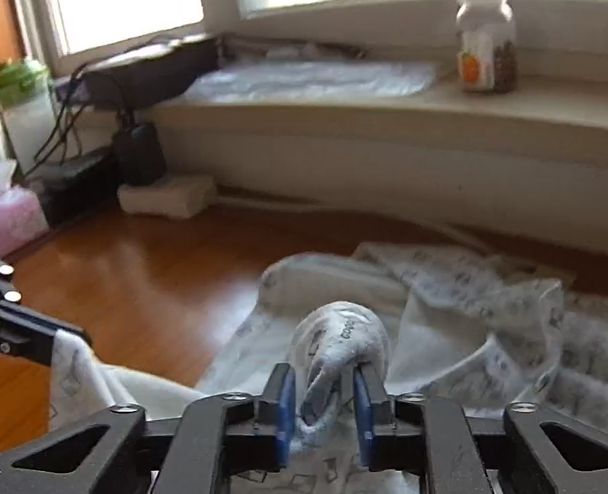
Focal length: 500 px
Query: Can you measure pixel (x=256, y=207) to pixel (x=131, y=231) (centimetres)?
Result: Around 14.4 cm.
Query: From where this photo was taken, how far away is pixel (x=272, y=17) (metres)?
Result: Around 0.552 m.
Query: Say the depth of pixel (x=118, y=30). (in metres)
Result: Around 0.829 m.
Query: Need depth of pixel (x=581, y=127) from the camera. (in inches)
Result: Around 10.9 in.
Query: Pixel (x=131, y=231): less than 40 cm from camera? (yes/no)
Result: No.
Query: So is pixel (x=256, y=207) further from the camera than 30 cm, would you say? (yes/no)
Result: Yes.
